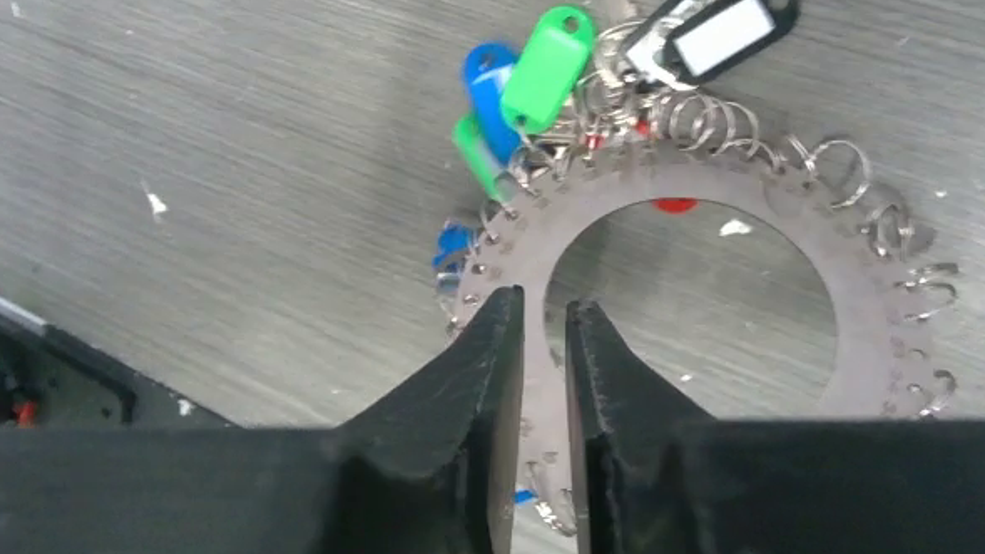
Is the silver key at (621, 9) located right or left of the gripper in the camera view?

Right.

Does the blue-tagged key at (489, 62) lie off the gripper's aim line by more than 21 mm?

Yep.

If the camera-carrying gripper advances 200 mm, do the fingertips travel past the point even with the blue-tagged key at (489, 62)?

Yep.

